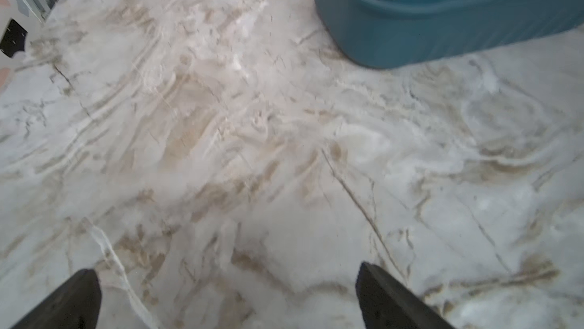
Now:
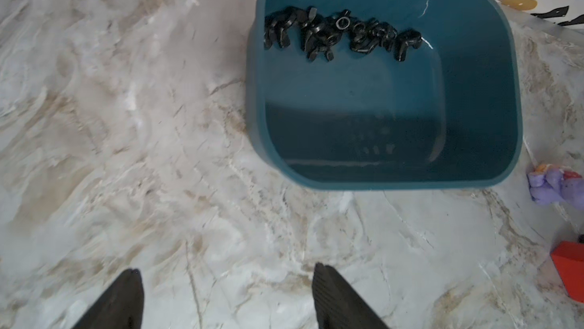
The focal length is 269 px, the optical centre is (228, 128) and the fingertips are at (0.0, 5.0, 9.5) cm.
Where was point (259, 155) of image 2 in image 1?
[365, 67]
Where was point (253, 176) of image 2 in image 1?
[367, 86]
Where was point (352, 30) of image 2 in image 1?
out of view
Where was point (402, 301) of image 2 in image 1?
out of view
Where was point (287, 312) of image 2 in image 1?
[496, 206]
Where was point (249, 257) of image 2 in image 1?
[402, 152]
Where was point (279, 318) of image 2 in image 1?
[487, 215]
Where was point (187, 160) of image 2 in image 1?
[296, 88]
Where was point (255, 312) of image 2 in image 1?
[447, 211]
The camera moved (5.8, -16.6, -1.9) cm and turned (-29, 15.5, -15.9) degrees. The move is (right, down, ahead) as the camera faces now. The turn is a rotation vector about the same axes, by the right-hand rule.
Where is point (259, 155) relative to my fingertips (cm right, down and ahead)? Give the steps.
Match in image 1: (365, 67)
Lens distortion: small
With the camera's turn undone = (365, 67) rotated by (29, -15.5, 15.9) degrees = (335, -51)
Disparity in y = -51 - 155 = -206 px
Pixels from centre = -51 - 128 = -179 px
Depth = (focal length * move down - pixels from centre * move ahead) / disparity = (269 * (-16.6) - (-179) * (-1.9)) / (-206) = (-4465.4 - 340.1) / (-206) = -4805.5 / (-206) = 23.3 cm
Right of the camera ~ 2.6 cm
Down from the camera ~ 2.2 cm
From the fingertips = (right, down, depth) - fingertips = (2.6, 2.2, 23.3) - (0.0, 5.0, 9.5) = (2.6, -2.8, 13.8) cm
Would closing now pinch that exact spot? no
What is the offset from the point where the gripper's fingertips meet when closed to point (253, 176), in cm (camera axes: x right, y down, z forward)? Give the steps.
Match in image 1: (367, 86)
Lens distortion: small
With the camera's turn undone = (367, 86) rotated by (29, -15.5, 15.9) degrees = (327, -27)
Disparity in y = -27 - 176 = -203 px
Pixels from centre = -27 - 128 = -155 px
Depth = (focal length * move down - pixels from centre * move ahead) / disparity = (269 * (-16.6) - (-155) * (-1.9)) / (-203) = (-4465.4 - 294.5) / (-203) = -4759.9 / (-203) = 23.4 cm
Right of the camera ~ 2.1 cm
Down from the camera ~ 4.0 cm
From the fingertips = (right, down, depth) - fingertips = (2.1, 4.0, 23.4) - (0.0, 5.0, 9.5) = (2.1, -1.0, 13.9) cm
Would closing now pinch that exact spot? no
